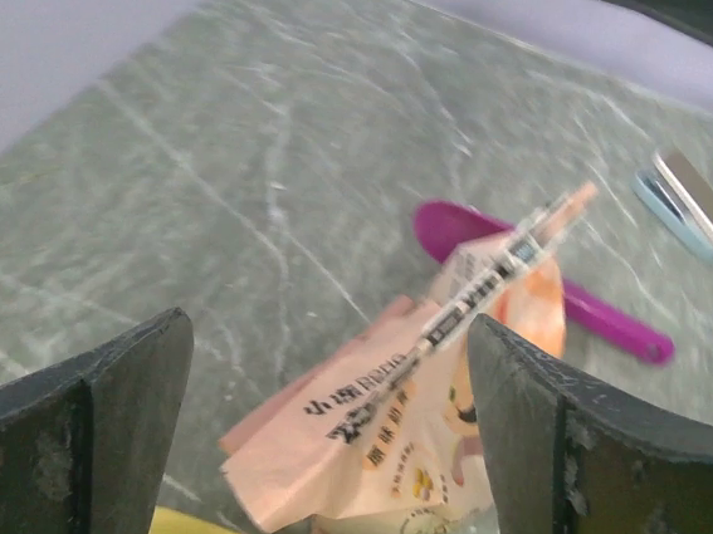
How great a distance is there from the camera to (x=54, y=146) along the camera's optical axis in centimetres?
53.5

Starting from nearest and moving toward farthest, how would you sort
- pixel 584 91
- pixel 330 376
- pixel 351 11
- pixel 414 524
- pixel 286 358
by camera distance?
pixel 414 524 → pixel 330 376 → pixel 286 358 → pixel 584 91 → pixel 351 11

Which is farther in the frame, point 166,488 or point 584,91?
point 584,91

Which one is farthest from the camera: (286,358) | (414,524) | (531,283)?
(286,358)

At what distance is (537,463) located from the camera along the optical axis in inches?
3.69

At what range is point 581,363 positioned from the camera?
441 millimetres

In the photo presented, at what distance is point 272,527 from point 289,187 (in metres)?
0.348

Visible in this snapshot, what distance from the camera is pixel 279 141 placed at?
1.818ft

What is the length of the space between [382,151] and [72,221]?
0.994ft

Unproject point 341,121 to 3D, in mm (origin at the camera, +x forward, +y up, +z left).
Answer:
(573, 155, 16)

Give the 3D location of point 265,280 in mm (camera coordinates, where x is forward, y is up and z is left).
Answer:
(467, -12, 78)

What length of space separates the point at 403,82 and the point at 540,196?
20.5cm

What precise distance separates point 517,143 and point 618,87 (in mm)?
167

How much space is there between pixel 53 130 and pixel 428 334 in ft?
1.561

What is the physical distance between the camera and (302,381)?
12.74 inches

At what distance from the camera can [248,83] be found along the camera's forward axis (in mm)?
597

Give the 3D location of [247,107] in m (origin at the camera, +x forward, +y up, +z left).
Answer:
(0.577, 0.171, 0.117)

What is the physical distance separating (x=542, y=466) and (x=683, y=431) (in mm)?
26

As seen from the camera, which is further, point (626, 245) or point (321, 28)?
point (321, 28)

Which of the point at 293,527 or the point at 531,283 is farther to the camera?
the point at 293,527

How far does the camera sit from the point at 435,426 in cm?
30.6

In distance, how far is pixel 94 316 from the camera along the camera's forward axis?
44.2cm

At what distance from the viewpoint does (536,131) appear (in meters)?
0.579
